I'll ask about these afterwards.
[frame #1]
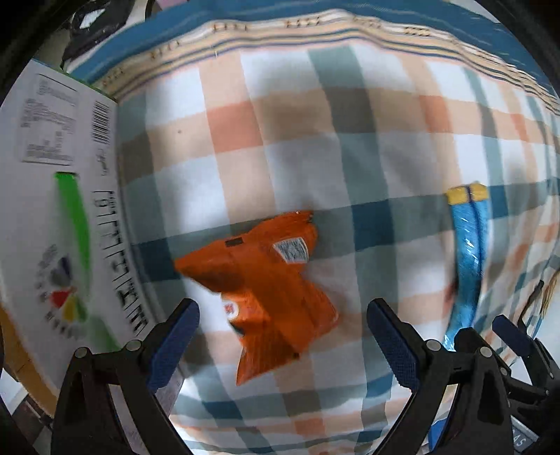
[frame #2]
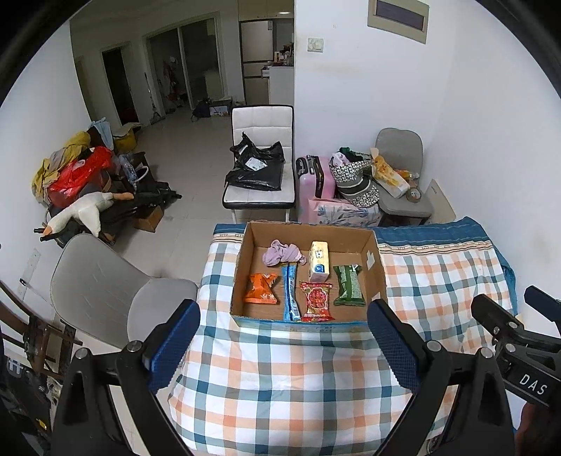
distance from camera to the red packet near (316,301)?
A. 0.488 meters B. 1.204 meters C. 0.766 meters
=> A.
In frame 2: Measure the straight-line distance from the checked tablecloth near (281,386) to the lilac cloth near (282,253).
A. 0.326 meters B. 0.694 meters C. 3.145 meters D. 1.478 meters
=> A.
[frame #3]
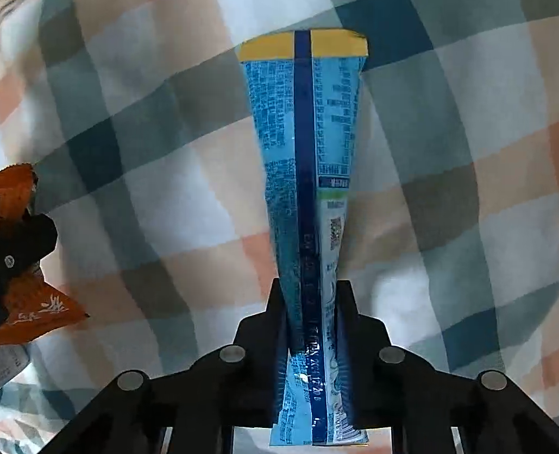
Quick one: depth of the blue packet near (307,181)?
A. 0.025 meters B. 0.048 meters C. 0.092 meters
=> C.
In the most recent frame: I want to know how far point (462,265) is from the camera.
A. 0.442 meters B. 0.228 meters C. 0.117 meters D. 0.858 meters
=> C.
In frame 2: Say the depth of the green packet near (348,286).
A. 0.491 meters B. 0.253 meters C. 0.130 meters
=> A.
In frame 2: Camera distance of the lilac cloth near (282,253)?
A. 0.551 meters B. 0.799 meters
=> A.
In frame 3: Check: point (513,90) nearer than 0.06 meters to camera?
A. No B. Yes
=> A.
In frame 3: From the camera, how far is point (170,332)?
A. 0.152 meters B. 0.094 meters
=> A.
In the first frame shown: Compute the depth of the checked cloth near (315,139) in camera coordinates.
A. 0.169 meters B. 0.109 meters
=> B.
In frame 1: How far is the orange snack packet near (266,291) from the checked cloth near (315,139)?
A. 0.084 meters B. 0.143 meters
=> A.
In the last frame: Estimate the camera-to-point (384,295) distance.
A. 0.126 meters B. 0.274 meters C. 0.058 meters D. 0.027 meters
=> A.
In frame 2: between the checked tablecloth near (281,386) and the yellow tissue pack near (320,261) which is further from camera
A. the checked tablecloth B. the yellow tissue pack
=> B.
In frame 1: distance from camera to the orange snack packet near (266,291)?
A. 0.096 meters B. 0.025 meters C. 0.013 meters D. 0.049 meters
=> A.
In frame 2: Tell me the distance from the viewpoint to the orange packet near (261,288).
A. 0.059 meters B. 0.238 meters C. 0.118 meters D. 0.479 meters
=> D.
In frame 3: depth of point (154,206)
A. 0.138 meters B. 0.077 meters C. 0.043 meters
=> A.
